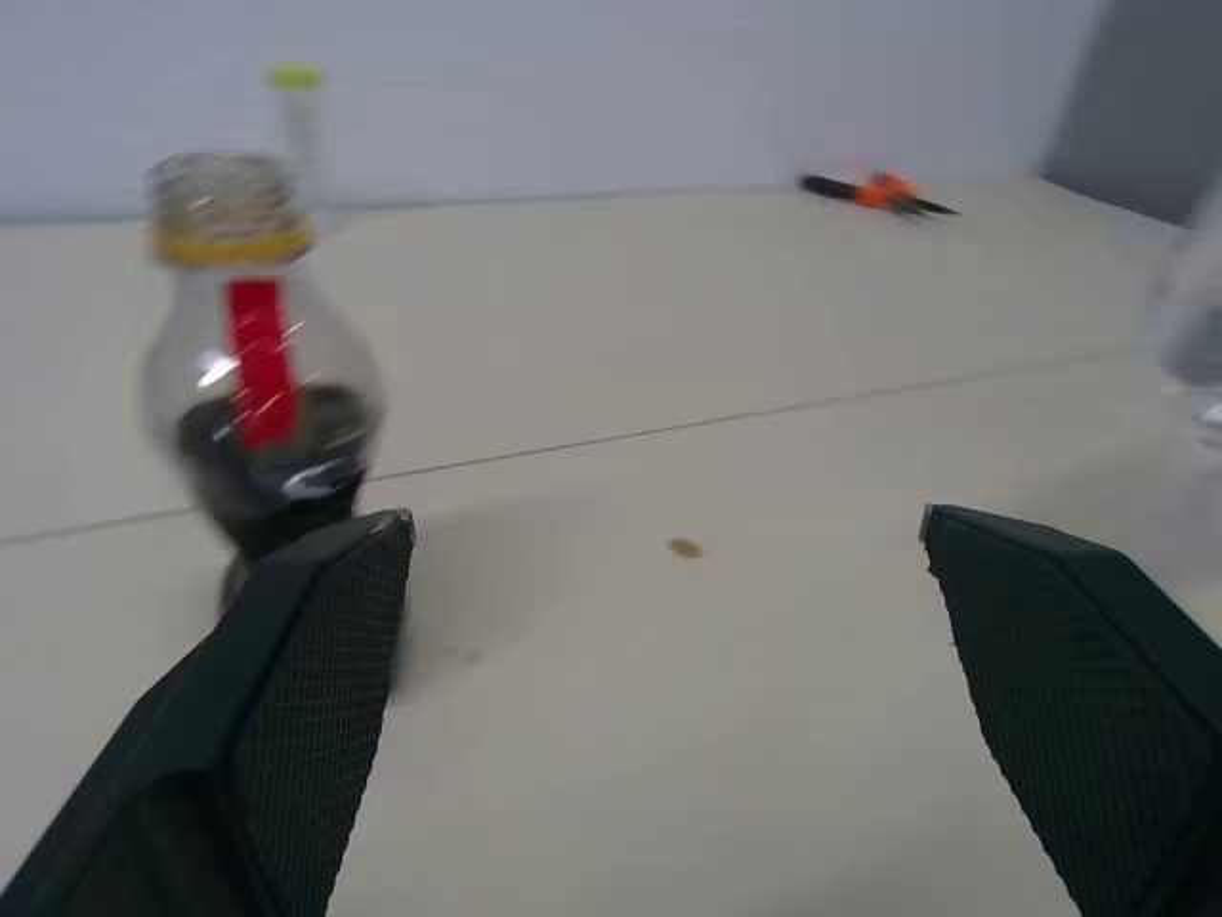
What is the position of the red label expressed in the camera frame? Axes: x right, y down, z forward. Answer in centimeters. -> (-8.1, -3.4, 17.1)
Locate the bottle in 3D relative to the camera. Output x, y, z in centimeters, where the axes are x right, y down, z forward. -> (-8.1, -1.9, 17.3)
